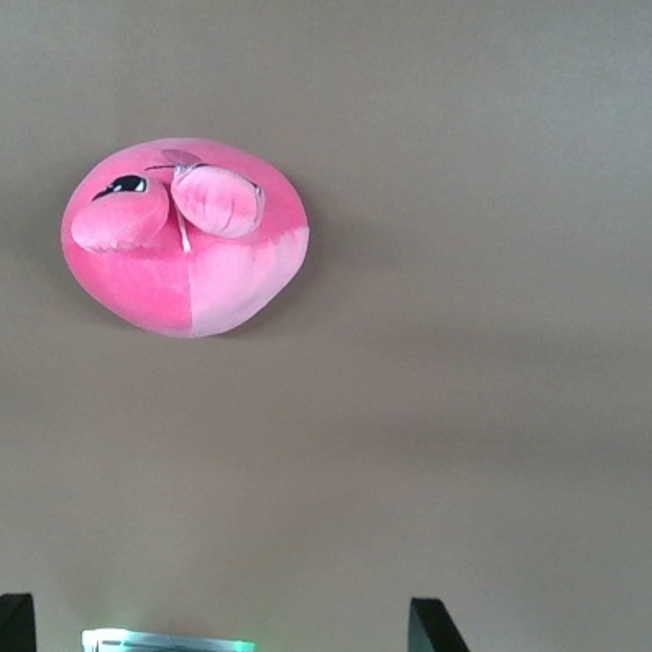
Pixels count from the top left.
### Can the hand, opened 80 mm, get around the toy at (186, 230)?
no

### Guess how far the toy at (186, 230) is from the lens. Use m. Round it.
0.41 m

